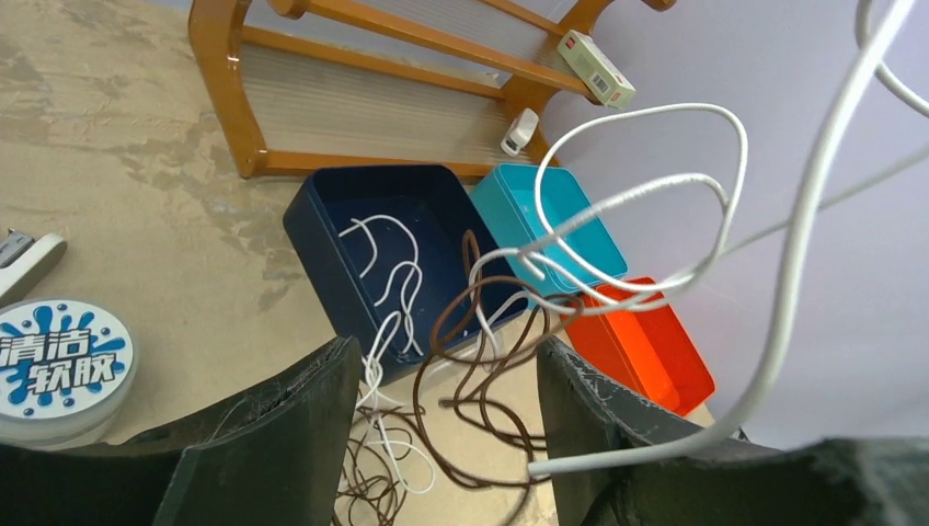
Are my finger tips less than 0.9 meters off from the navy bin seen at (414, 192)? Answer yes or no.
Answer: yes
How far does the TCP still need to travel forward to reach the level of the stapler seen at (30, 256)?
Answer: 10.2 centimeters ahead.
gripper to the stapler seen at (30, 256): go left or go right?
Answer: Left, as far as I can tell.
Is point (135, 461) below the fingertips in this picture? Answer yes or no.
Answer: Yes.
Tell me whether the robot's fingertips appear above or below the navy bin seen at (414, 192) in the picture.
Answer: The robot's fingertips appear below the navy bin seen at (414, 192) in the picture.
